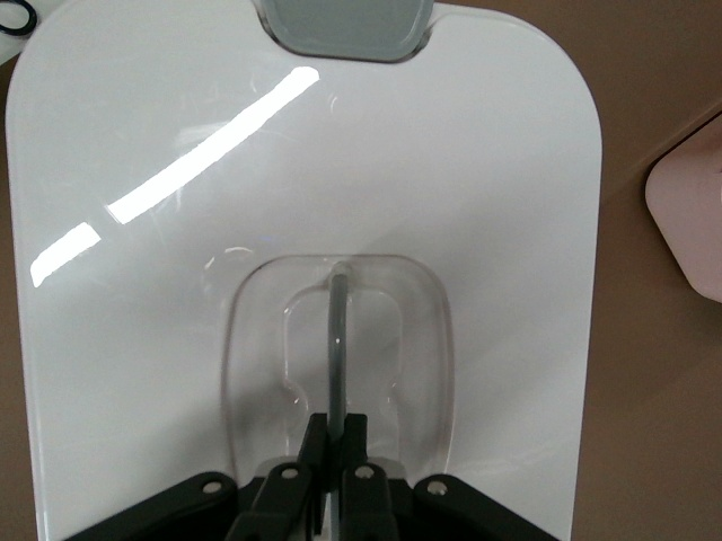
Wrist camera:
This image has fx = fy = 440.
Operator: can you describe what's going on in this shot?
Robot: a black gripper is reaching in from the bottom, lined up with a thin grey bar set over a clear recessed panel on a glossy white surface. there's a grey piece at the top edge of the white surface, and the whole thing sits on a brown background. part of something pink shows at the right edge.
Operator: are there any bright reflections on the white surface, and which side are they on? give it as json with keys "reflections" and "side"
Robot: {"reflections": true, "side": "left"}
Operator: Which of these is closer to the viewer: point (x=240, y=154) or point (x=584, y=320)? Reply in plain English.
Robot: Point (x=240, y=154) is closer to the camera.
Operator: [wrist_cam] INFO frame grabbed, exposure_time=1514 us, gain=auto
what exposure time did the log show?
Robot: 1514 us
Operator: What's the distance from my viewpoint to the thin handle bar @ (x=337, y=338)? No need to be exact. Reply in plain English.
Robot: It's 6 in away.
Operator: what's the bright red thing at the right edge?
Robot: it's pale pink, not bright red
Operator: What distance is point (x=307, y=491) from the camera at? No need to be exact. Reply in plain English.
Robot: About 4 in.
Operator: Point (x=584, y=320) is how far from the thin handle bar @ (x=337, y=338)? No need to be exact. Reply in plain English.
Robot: Looks like 4 in.
